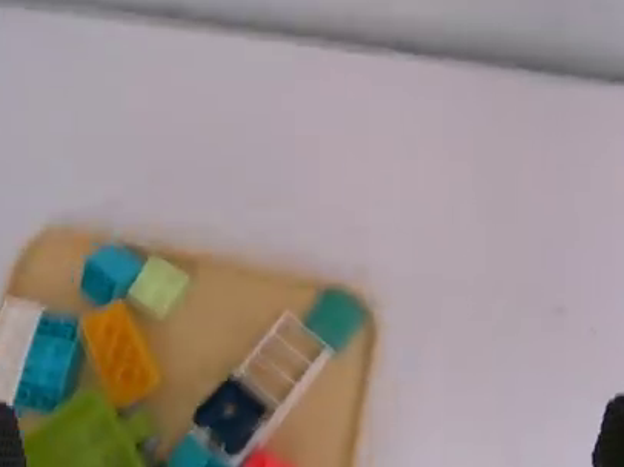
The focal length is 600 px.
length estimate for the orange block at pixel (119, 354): 7cm
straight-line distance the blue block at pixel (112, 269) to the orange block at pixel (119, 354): 6cm
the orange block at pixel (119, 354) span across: 4cm
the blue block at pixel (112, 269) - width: 4cm
